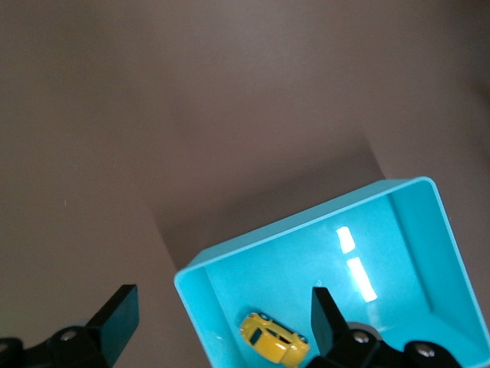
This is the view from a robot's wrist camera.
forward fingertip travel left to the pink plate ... not found
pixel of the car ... 274,339
